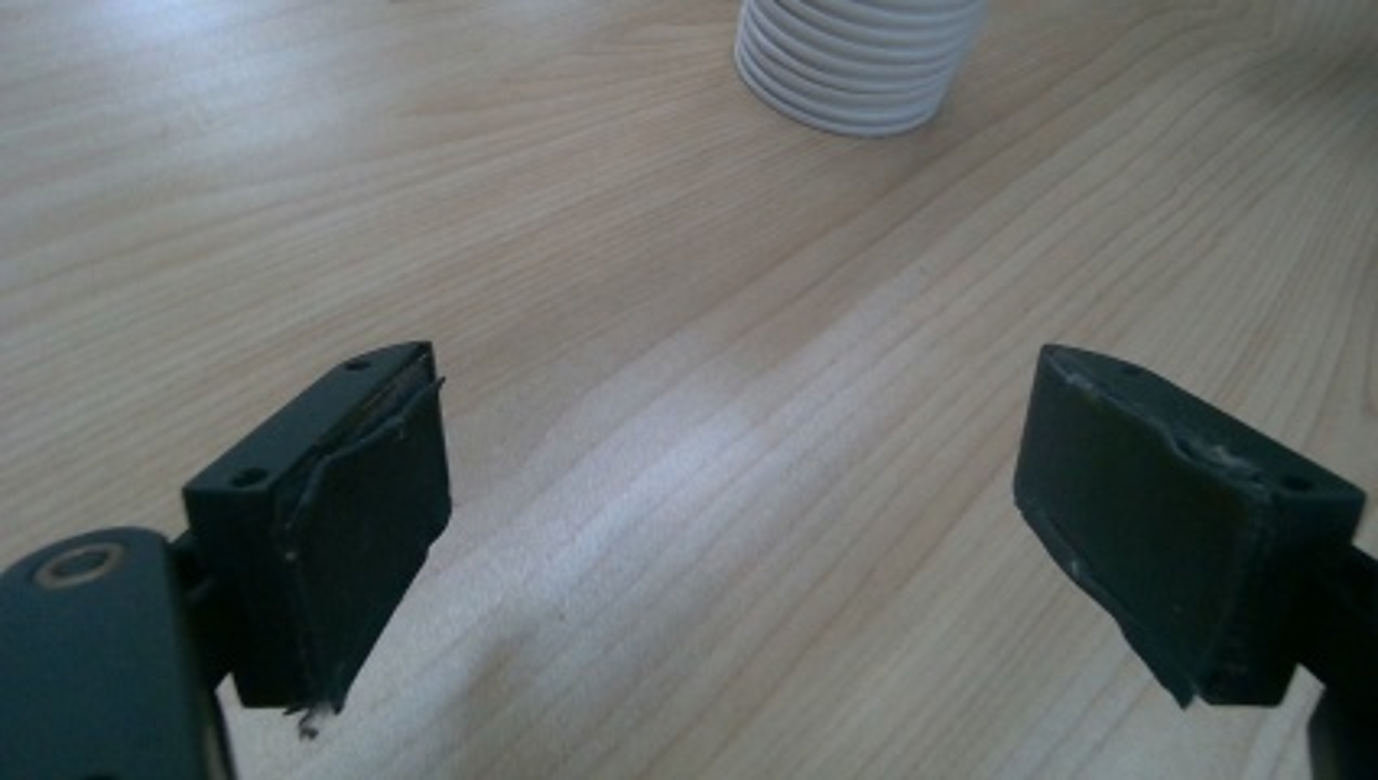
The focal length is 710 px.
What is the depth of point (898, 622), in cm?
14.0
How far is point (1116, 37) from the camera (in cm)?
27.8
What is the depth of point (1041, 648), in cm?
14.1
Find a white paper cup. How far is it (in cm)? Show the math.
Pixel: (849, 63)
Endpoints: (739, 68), (957, 68)
Span in pixels = 957 - 739 = 218 px
Actual span: about 6.7 cm
Depth = focal length * actual span / span in pixels = 710 * 6.7 / 218 = 21.8 cm
